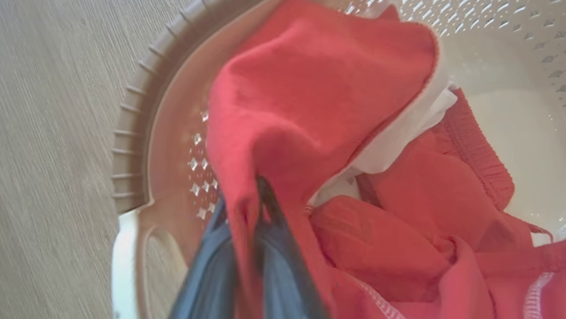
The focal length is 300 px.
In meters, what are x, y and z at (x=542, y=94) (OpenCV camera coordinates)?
(0.198, -0.050, 0.232)

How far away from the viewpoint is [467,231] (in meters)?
0.188

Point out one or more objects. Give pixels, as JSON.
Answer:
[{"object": "red clothing", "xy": [322, 85]}, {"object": "white band", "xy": [404, 127]}]

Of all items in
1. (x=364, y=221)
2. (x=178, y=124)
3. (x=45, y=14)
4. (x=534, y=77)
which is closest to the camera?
(x=178, y=124)

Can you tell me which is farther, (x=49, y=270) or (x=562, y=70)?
(x=49, y=270)

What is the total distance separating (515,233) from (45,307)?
1.295 feet

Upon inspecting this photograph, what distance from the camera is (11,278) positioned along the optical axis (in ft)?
0.884

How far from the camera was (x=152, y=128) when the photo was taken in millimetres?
102

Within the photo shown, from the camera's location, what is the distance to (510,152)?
0.785ft

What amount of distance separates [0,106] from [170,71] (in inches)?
11.87

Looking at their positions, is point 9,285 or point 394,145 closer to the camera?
point 394,145

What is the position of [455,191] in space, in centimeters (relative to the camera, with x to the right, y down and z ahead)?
(10.7, 2.0, 19.3)

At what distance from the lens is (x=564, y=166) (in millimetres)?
235

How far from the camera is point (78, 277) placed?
266 millimetres

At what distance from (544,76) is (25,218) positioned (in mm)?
469

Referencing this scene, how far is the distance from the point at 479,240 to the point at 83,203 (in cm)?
32.0

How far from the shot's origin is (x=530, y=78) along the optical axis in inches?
9.09

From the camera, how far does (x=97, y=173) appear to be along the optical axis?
0.263 metres
